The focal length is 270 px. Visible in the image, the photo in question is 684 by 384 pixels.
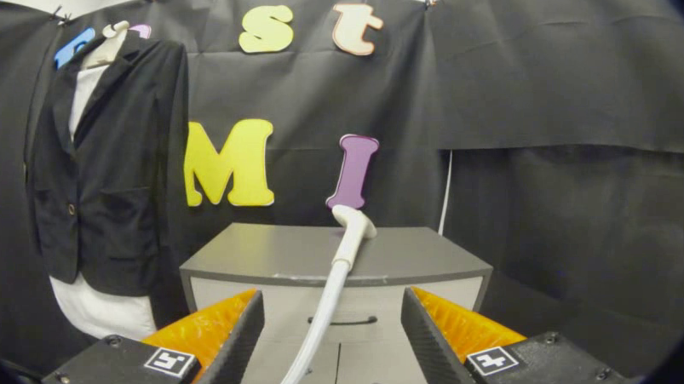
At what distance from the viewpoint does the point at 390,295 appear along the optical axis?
40.3cm

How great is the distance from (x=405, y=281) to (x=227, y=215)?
66.3 cm

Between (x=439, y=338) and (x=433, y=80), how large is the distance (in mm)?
970

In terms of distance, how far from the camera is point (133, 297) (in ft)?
1.25

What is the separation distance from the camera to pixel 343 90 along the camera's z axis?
85.5 centimetres

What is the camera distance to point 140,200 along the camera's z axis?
16.20 inches

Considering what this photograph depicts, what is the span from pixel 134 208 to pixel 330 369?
0.50 meters

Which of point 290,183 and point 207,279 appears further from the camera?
point 290,183

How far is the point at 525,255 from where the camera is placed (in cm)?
63.4

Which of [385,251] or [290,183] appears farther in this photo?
[290,183]

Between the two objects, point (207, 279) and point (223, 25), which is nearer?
point (207, 279)

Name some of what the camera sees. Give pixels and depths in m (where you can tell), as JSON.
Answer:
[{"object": "dark handle", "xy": [371, 320], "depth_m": 0.404}, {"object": "grey cabinet", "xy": [261, 255], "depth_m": 0.482}, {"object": "white shirt", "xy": [100, 308]}, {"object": "hanger", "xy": [112, 37]}, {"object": "black cloth wall", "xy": [550, 88], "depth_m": 0.484}, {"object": "dark jacket", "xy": [112, 165], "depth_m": 0.384}]

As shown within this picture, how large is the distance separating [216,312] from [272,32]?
3.274 feet

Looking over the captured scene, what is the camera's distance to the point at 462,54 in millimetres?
731

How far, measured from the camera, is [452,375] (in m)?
0.07

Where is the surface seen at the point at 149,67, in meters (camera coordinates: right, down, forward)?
(-0.401, -0.295, 0.405)

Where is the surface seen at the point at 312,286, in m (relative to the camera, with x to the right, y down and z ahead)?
(-0.045, 0.165, 0.393)

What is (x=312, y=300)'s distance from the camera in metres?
0.39
